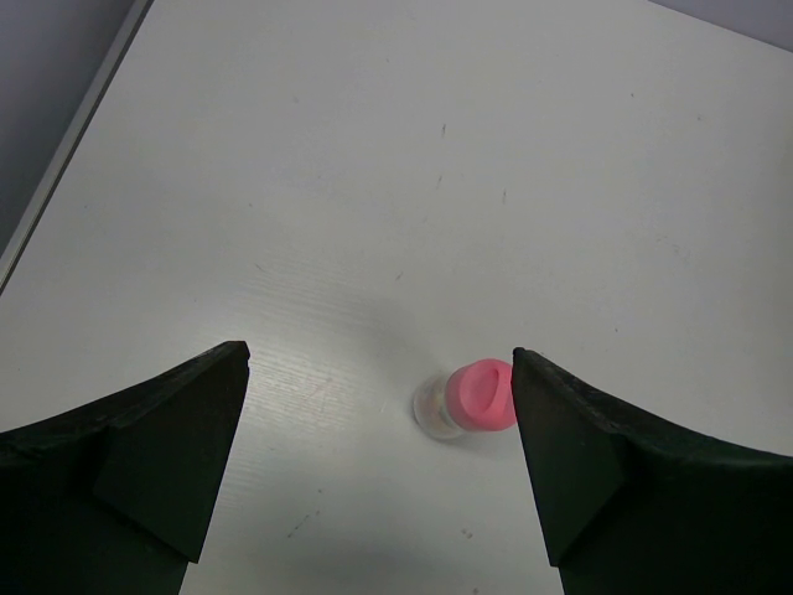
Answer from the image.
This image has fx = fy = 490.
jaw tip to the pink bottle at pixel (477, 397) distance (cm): 13.8
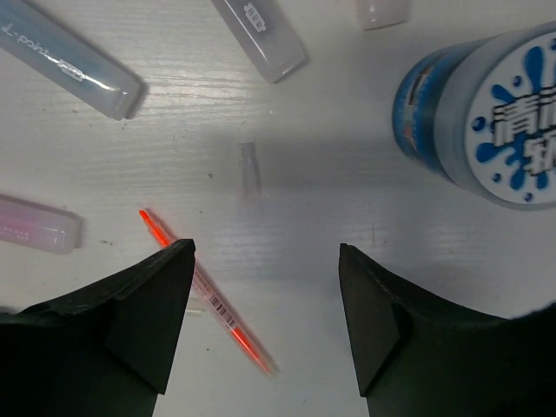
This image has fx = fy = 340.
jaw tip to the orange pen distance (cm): 7.6
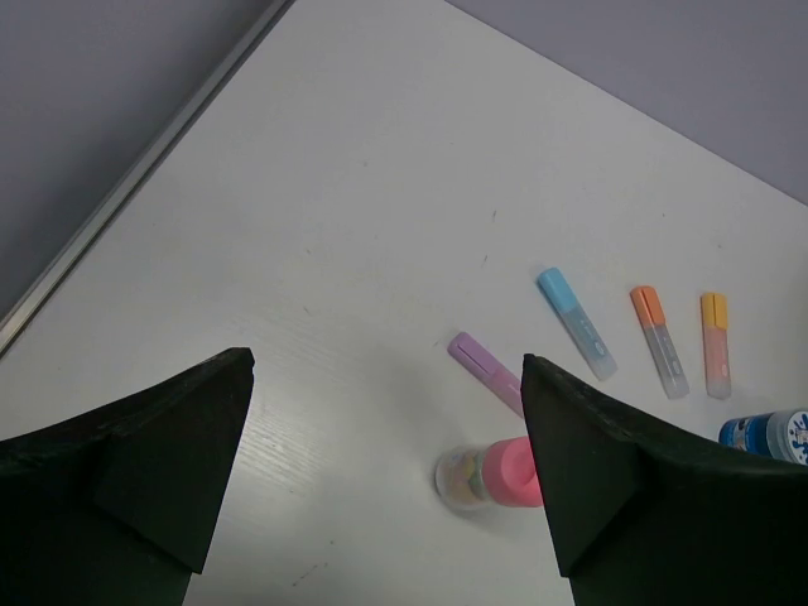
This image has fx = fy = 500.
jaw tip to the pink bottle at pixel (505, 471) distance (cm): 17.8
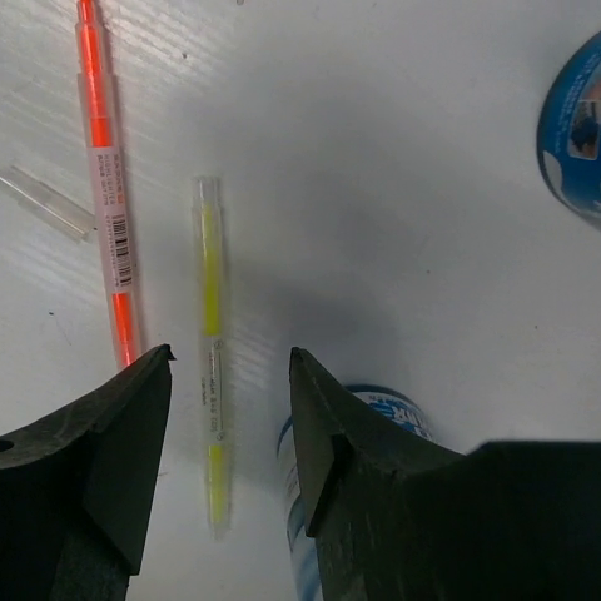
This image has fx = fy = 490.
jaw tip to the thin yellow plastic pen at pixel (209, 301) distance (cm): 3.5
